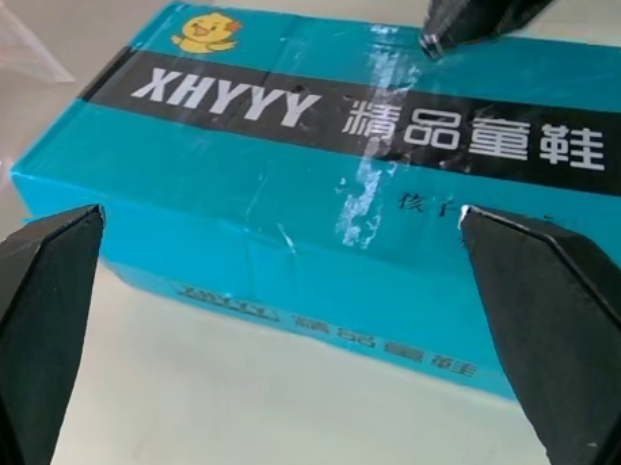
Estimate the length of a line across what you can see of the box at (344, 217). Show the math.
True size ≈ 13.3 cm
Edges: (332, 342), (365, 23)
Size in the image = √((365 − 332)² + (342 − 23)²) = 321 px
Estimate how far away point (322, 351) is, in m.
0.238
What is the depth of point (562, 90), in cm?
18.1
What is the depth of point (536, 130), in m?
0.173
